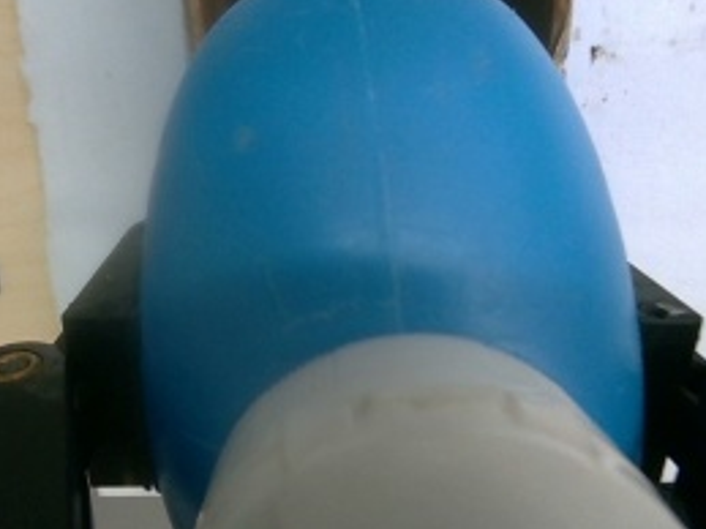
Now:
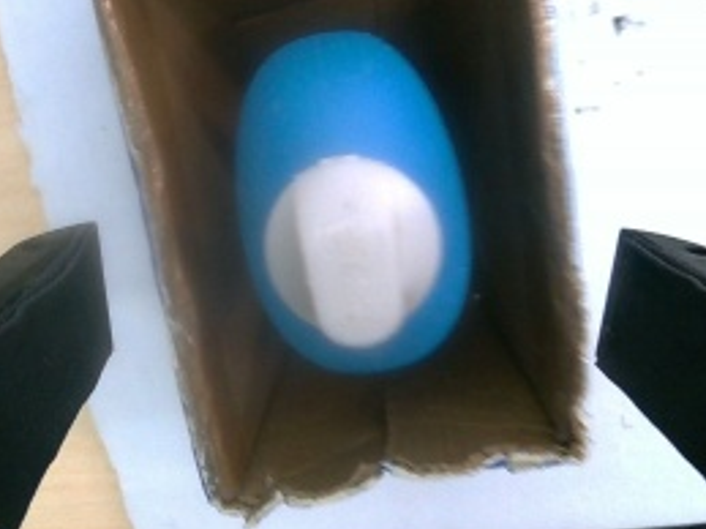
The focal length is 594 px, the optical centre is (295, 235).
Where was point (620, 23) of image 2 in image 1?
[595, 55]
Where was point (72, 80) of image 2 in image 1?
[82, 23]
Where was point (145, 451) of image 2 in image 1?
hidden
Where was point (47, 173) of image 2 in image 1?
[46, 110]
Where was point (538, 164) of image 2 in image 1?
moved
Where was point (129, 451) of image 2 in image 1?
hidden
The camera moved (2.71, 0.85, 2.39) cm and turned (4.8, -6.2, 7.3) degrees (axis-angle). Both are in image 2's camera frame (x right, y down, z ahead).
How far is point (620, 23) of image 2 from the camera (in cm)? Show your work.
Same point in image 1: (595, 55)
Lens distortion: small
With the camera's turn undone = (595, 55) rotated by (-4.8, 6.2, -7.3) degrees = (648, 57)
Shift in y = 57 - 23 = 34 px
Pixels from centre = 57 - 235 = -178 px
Depth = (focal length * move down - pixels from centre * move ahead) / shift = (594 * 0.85 - (-178) * 2.39) / 34 = (504.9 - (-425.42)) / 34 = 930.32 / 34 = 27.4 cm
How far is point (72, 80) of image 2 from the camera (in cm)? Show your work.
Same point in image 1: (82, 23)
Lens distortion: small
With the camera's turn undone = (82, 23) rotated by (-4.8, 6.2, -7.3) degrees = (136, 106)
Shift in x = 136 - 72 = 64 px
Pixels from centre = 136 - 295 = -159 px
Depth = (focal length * move right - pixels from centre * move ahead) / shift = (594 * 2.71 - (-159) * 2.39) / 64 = (1609.74 - (-380.01)) / 64 = 1989.75 / 64 = 31.1 cm
